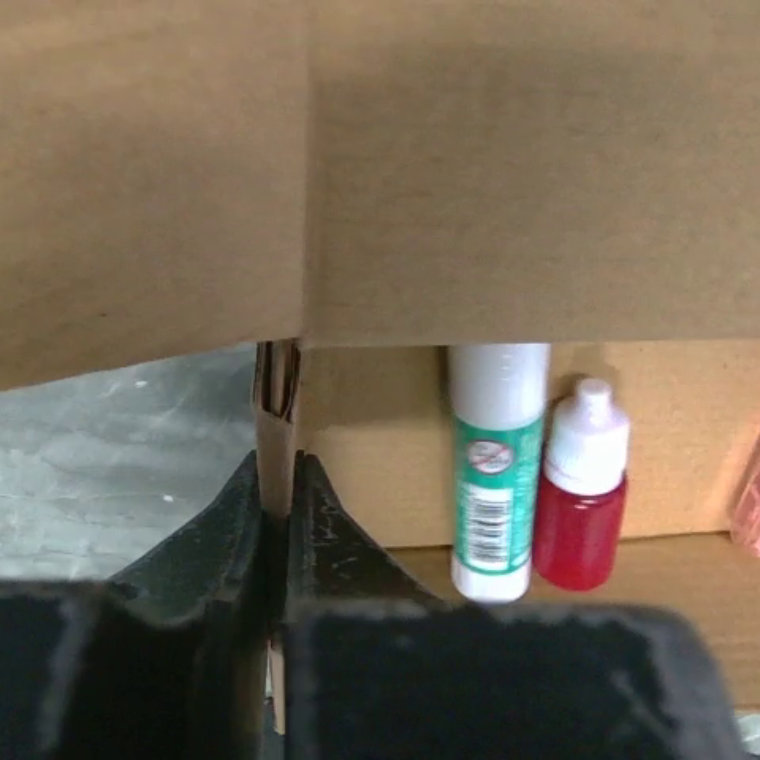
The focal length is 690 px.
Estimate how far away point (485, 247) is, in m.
0.088
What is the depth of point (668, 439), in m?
0.169
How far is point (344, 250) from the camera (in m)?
0.087
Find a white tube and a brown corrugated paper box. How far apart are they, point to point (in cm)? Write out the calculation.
White tube: at (501, 371), depth ≈ 13.5 cm
Brown corrugated paper box: at (664, 186), depth ≈ 8.7 cm
Offset across the image ≈ 2.4 cm
Depth offset = 13.5 - 8.7 = 4.8 cm
Straight-line distance = √(offset across the image² + depth offset²) = √(2.4² + 4.8²) = 5.4 cm
